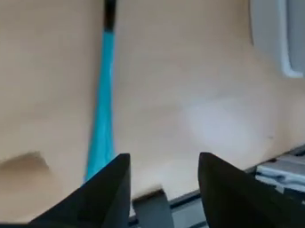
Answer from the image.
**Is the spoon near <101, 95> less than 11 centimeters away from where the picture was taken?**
Nope

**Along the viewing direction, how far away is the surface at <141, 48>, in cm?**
13.9 centimeters

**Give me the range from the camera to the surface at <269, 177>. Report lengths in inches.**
9.5 inches

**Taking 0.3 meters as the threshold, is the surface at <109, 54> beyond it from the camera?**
Nope

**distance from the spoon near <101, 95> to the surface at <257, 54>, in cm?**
9.2 centimeters

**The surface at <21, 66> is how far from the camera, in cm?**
12.3 centimeters

